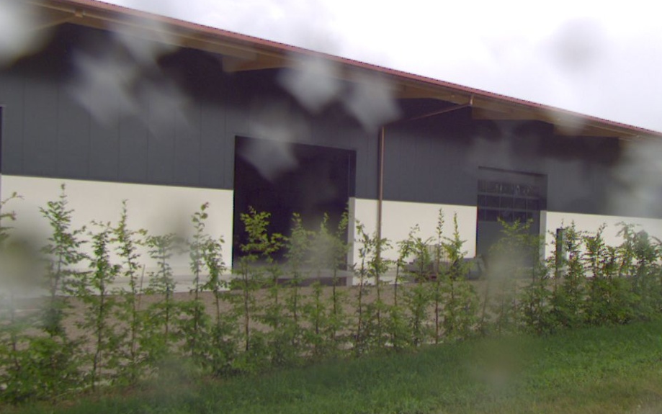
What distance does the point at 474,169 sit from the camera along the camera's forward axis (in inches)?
1385

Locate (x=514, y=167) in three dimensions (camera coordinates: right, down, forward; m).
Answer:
(9.66, -2.00, 37.42)

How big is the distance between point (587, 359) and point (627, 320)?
3.83 meters

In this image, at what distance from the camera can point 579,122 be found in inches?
1444

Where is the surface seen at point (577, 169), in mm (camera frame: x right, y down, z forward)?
(14199, -2076, 40900)

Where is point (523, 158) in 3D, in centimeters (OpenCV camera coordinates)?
(1018, -247, 3764)

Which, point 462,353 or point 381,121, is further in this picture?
point 381,121

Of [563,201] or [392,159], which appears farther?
[563,201]

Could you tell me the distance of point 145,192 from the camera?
2455cm

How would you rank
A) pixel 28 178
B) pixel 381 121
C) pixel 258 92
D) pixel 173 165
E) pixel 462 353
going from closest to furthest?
pixel 462 353, pixel 28 178, pixel 173 165, pixel 258 92, pixel 381 121

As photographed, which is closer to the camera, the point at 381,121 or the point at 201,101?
the point at 201,101

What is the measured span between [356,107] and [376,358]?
2260 centimetres

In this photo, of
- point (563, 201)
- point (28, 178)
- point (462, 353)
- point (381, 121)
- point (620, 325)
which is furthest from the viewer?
point (563, 201)

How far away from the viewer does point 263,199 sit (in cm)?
5357

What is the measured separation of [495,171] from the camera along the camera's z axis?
121 ft

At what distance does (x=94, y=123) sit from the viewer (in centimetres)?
2349

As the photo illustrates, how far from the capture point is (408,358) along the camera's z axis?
28.7 feet

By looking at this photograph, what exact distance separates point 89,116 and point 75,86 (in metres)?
0.98

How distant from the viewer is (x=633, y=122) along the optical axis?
34825mm

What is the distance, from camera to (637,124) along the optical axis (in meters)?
35.1

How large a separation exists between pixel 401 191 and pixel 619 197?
1879 centimetres

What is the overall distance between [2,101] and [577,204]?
101 ft

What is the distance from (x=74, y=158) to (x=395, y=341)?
16.7 m
